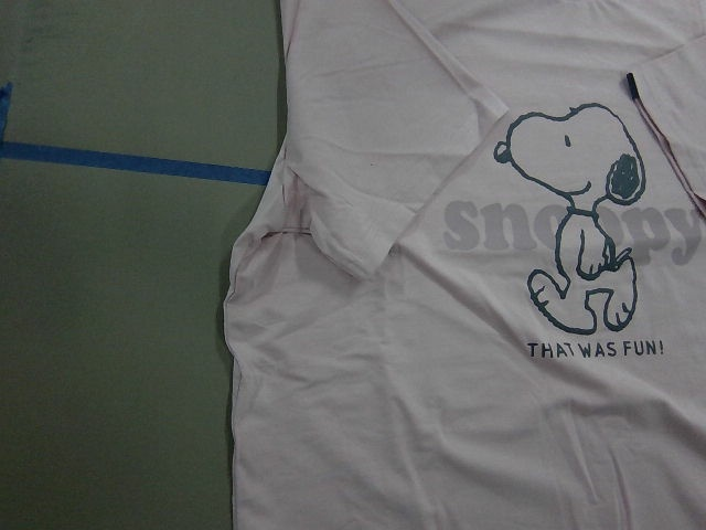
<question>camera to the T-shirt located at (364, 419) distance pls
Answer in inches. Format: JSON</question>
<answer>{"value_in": 12.7}</answer>
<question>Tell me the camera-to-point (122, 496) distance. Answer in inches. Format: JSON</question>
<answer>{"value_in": 11.4}</answer>
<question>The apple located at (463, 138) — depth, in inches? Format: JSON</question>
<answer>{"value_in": null}</answer>
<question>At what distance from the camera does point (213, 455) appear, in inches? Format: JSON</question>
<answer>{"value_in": 11.9}</answer>
